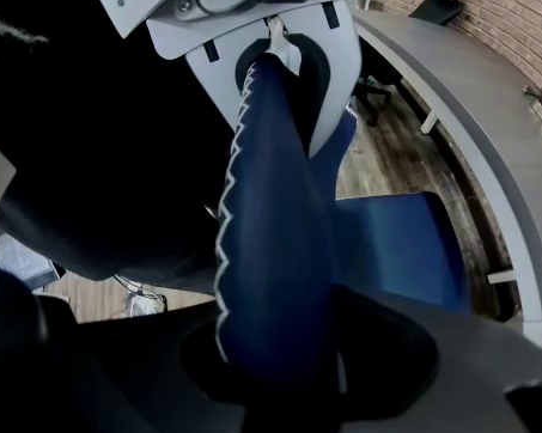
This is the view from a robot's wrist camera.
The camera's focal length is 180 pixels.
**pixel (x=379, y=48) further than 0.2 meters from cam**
Yes

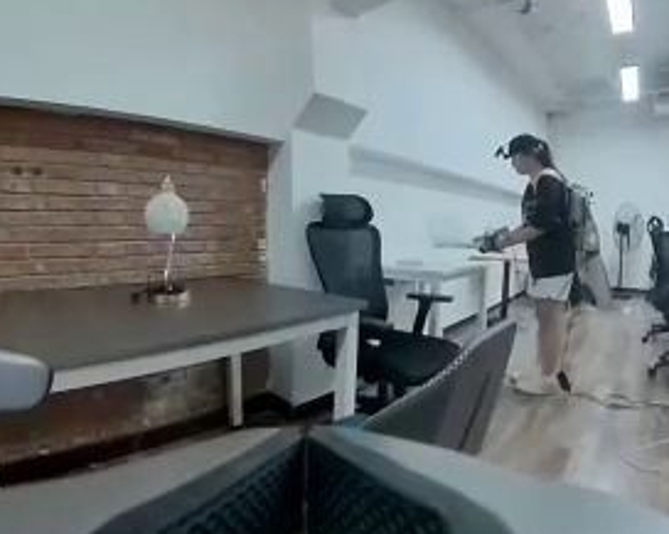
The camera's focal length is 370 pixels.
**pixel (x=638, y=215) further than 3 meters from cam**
Yes

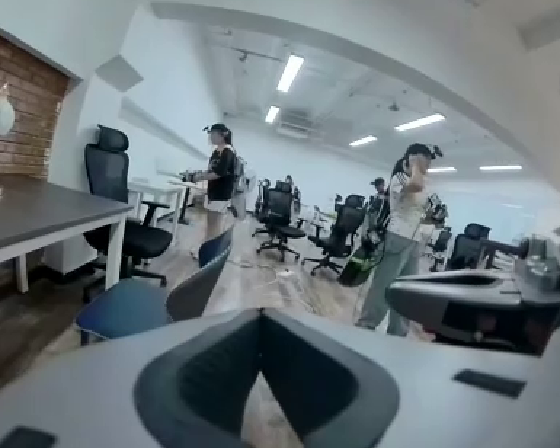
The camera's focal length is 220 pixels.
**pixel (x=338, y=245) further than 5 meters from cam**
No

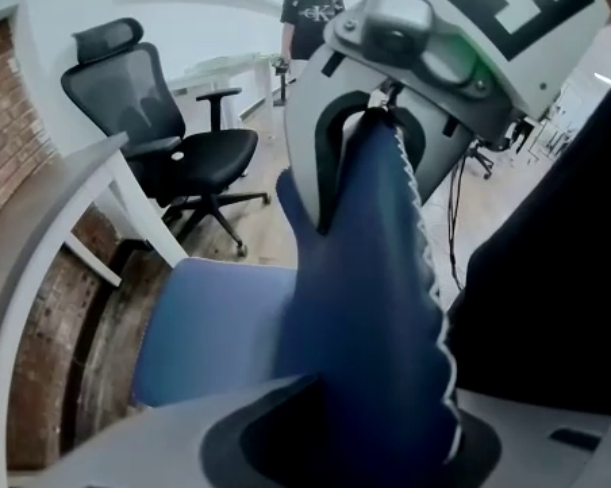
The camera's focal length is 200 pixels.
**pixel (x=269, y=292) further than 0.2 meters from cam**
Yes

